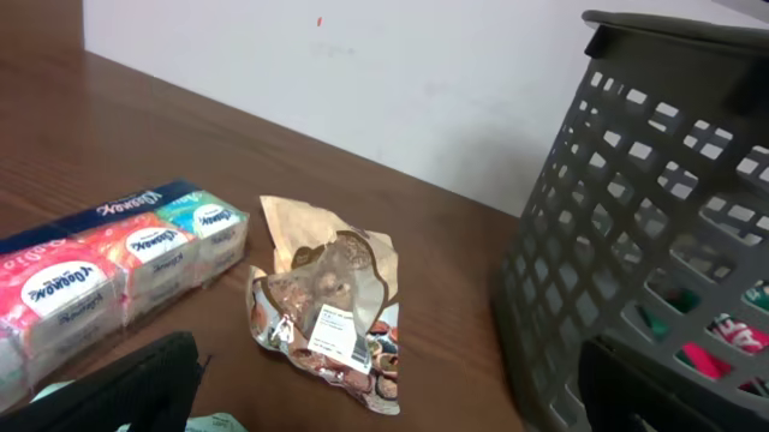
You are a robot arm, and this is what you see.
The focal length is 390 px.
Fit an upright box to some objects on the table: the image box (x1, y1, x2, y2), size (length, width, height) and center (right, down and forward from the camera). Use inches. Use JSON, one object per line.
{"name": "tissue pack", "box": [77, 212, 199, 324], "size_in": [2.0, 1.8, 2.3], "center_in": [-6.5, 1.5, 10.5]}
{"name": "brown snack bag", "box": [246, 197, 399, 414], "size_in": [7.5, 5.2, 1.9], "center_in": [-1.7, 2.2, 12.9]}

